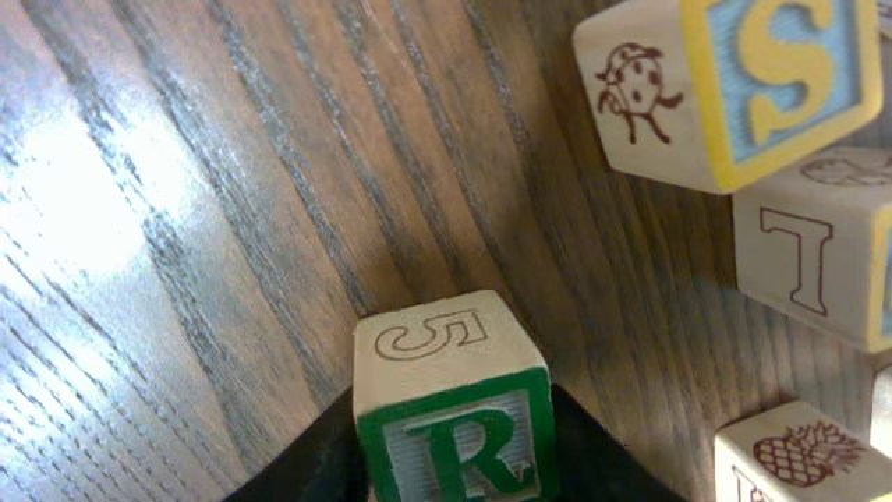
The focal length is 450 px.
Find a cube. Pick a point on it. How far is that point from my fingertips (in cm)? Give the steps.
Where the fingertips would meet: pixel (445, 411), depth ≈ 9.5 cm
Cube: pixel (450, 375), depth ≈ 7.3 cm
Forward = object depth - fingertip depth = 7.3 - 9.5 = -2.2 cm
Right of the fingertips ≈ 0.1 cm
Down from the fingertips ≈ -1.4 cm
Distance = √(forward² + right² + down²) = √((-2.2)² + 0.1² + (-1.4)²) = 2.6 cm
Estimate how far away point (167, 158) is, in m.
0.077
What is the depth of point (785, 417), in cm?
12.2
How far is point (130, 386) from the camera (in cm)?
8.7
